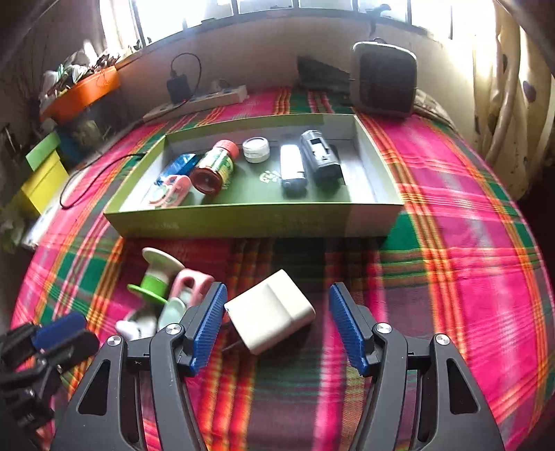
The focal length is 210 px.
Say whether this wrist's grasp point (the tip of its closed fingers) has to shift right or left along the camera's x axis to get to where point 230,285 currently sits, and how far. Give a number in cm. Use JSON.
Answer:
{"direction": "left", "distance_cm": 3.2}

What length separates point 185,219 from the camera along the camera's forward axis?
0.144m

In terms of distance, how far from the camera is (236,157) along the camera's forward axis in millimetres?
208

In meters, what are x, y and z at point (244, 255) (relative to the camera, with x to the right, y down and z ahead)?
(-0.023, 0.016, 0.152)

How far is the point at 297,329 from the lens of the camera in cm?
11.0

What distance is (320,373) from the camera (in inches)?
3.86

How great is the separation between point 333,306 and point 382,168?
11.4 centimetres

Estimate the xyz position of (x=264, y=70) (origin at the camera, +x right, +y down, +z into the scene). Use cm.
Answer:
(-2.9, -39.6, 41.2)

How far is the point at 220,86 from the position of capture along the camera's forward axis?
40.2 centimetres

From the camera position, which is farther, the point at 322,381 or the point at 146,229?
the point at 146,229

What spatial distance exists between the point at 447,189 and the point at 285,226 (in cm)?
18.9

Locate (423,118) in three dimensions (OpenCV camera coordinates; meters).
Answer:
(0.296, -0.231, 0.307)

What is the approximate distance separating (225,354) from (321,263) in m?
0.085

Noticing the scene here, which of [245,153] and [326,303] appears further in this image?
[245,153]

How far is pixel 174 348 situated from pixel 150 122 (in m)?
0.535

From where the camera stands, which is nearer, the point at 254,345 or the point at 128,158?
the point at 254,345

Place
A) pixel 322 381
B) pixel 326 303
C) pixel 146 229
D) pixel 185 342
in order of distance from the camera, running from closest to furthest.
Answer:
pixel 185 342
pixel 322 381
pixel 326 303
pixel 146 229

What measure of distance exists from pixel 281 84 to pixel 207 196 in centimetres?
42.1

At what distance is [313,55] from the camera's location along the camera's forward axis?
0.365 m

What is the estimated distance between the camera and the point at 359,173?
194 mm

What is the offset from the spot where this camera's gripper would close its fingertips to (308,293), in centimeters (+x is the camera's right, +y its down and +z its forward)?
(1.9, 0.2, 0.0)

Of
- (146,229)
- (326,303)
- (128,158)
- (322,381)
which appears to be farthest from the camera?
(128,158)

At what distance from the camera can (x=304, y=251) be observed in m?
0.149

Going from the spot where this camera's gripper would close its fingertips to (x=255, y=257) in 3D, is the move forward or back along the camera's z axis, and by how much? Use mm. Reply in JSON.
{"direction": "forward", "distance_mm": 21}

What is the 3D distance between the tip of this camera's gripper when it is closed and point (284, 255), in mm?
29

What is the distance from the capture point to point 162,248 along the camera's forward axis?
16.3 cm

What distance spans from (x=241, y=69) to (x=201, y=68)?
10.8 centimetres
